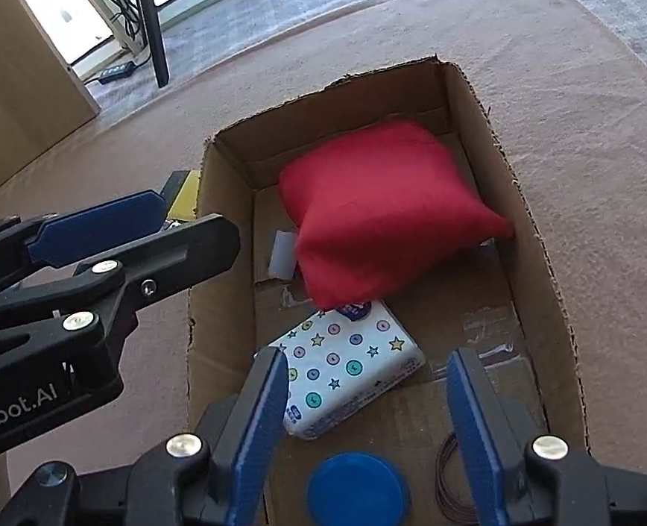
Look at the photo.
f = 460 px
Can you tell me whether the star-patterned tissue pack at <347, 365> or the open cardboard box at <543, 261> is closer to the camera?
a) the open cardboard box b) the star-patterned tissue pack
a
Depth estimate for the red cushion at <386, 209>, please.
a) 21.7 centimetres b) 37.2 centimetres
a
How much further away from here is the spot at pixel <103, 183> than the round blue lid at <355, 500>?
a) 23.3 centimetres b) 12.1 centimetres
a
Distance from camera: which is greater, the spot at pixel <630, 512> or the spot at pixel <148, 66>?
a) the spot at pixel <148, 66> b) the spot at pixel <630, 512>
a
